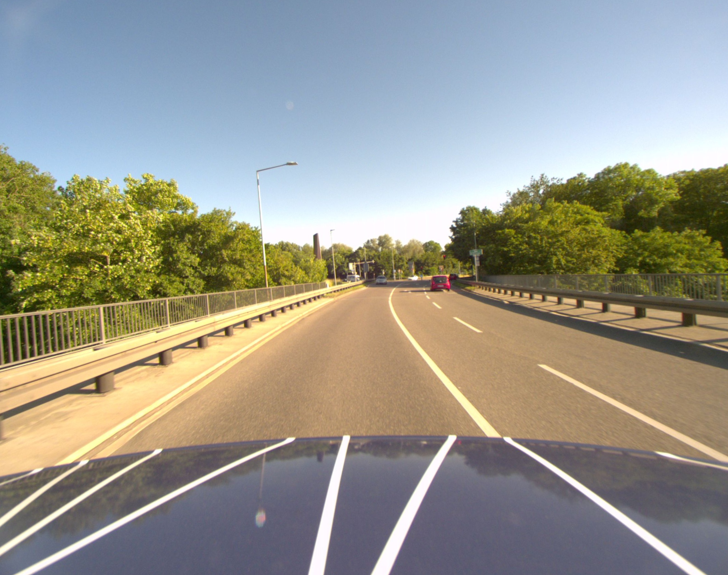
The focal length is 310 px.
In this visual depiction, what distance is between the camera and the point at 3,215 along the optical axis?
2191cm

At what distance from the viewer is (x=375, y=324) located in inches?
398

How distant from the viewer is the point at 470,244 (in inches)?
1880

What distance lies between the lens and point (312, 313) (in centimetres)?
1433

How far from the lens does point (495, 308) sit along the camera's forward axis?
13.6m

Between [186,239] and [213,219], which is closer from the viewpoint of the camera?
[186,239]

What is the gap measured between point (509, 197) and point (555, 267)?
29780 millimetres

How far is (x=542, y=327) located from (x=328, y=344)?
588 centimetres

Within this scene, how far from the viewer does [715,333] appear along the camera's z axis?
7105 millimetres

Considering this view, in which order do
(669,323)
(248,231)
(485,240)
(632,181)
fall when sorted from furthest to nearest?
1. (632,181)
2. (485,240)
3. (248,231)
4. (669,323)

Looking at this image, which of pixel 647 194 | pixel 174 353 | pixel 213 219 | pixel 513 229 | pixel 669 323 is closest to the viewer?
pixel 174 353

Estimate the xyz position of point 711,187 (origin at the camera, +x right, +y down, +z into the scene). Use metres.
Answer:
(48.89, -14.20, 47.01)

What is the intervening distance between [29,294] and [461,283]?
35.8m

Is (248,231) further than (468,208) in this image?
No

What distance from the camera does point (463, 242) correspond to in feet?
155

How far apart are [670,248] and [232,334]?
4396 centimetres

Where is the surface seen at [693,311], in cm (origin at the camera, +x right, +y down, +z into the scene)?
(714, 52, 728)

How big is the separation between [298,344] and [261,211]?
1386cm

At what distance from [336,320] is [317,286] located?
19.2 metres

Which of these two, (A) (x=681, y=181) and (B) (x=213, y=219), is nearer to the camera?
(B) (x=213, y=219)

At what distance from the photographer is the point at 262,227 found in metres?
19.4

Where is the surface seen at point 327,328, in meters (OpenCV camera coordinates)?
(-1.22, 1.33, 10.12)

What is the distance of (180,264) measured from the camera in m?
16.2
